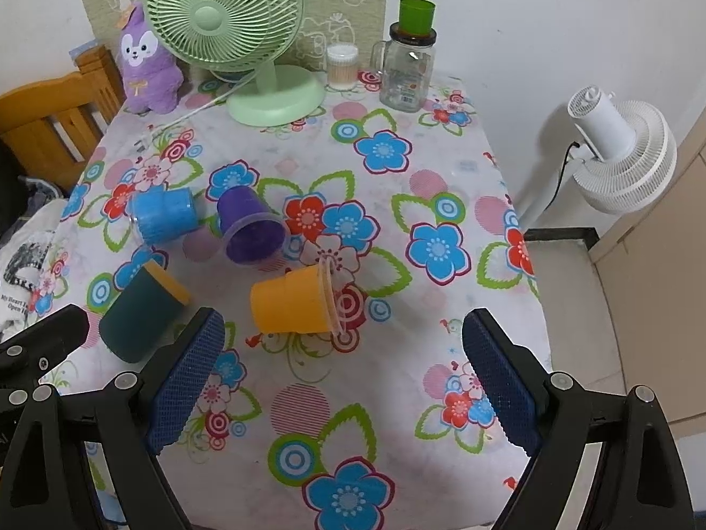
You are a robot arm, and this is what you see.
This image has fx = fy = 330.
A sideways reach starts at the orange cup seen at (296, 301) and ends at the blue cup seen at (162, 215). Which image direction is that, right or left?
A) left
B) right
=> A)
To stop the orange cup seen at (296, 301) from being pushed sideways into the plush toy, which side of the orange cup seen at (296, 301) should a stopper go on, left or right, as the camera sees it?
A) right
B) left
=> B)
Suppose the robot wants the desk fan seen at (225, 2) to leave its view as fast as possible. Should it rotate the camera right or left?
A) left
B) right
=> B)
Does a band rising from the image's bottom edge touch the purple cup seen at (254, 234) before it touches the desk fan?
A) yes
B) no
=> A)
